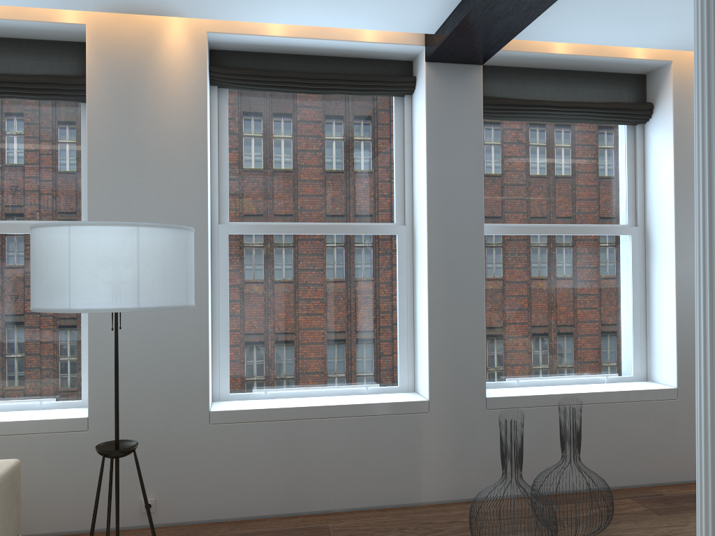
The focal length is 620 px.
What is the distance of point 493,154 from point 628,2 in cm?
138

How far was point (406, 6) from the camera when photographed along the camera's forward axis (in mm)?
3458

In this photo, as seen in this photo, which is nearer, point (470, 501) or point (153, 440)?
point (153, 440)

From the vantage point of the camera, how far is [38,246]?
2.57 meters

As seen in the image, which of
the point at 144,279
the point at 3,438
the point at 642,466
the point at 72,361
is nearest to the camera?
the point at 144,279

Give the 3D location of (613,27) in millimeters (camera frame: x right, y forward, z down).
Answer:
(1563, 3782, -1469)

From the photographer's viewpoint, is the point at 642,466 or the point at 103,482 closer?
the point at 103,482

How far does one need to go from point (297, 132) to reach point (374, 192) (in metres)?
0.68

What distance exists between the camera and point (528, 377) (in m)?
4.48

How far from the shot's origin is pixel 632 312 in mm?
4691

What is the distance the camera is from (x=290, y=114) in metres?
4.26

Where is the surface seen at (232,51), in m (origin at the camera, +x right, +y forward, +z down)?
(-0.83, 4.11, -1.44)

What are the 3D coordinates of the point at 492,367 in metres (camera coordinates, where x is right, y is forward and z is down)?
(0.98, 4.48, 0.72)

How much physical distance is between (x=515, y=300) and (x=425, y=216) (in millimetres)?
1015

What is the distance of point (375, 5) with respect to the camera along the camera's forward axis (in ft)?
11.3

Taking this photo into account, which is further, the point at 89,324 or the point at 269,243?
the point at 269,243

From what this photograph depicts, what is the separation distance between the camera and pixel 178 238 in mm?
2714

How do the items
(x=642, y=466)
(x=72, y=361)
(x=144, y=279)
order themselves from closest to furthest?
1. (x=144, y=279)
2. (x=72, y=361)
3. (x=642, y=466)

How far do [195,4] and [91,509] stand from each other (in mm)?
2962

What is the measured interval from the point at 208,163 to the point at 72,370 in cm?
158

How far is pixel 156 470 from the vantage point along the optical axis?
146 inches

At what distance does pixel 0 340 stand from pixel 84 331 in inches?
19.5

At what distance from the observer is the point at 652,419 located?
4343mm
